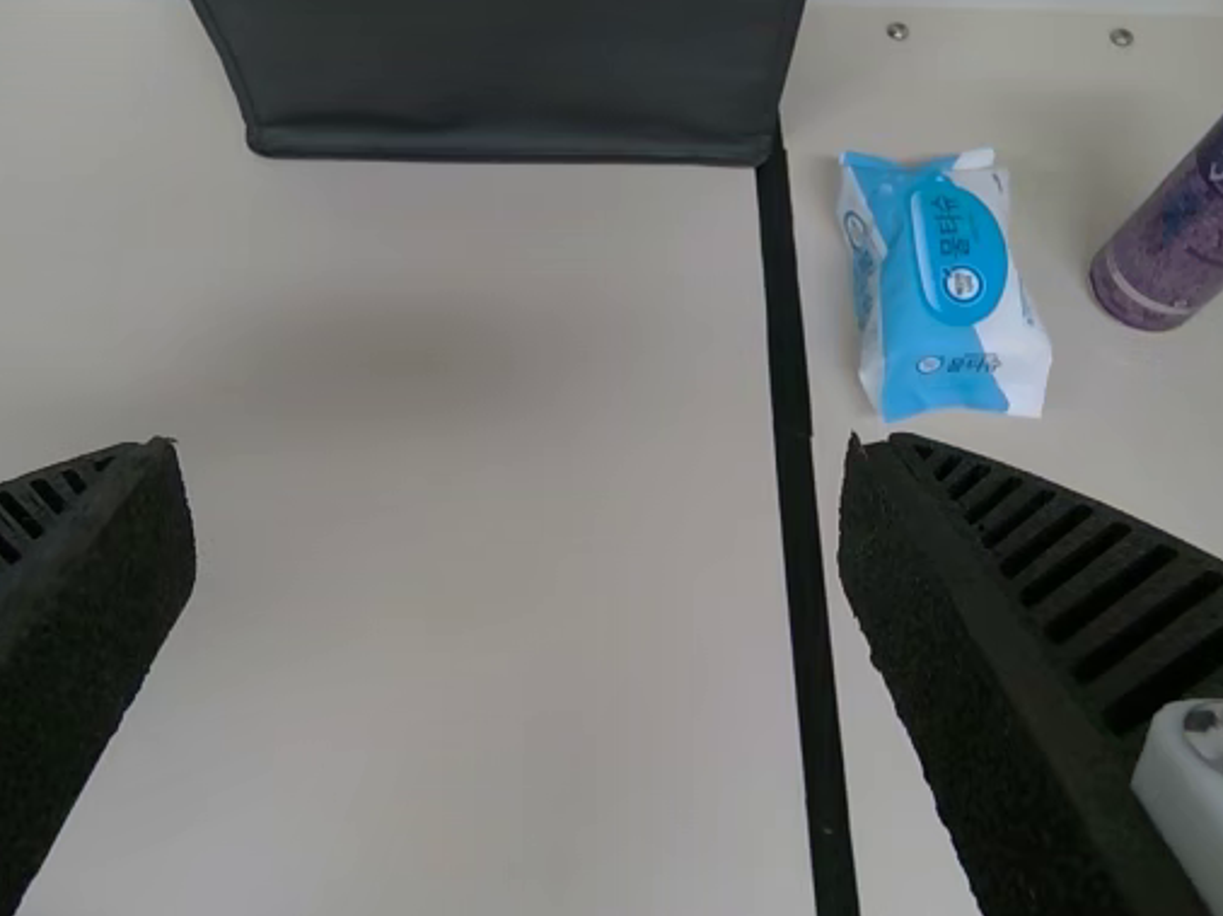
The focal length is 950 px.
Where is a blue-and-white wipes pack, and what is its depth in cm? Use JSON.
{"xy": [955, 337], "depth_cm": 44.2}
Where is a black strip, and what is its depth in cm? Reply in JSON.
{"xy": [779, 247], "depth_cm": 51.6}
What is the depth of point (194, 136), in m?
0.541
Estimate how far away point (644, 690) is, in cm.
41.8
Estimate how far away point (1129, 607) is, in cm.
7.9
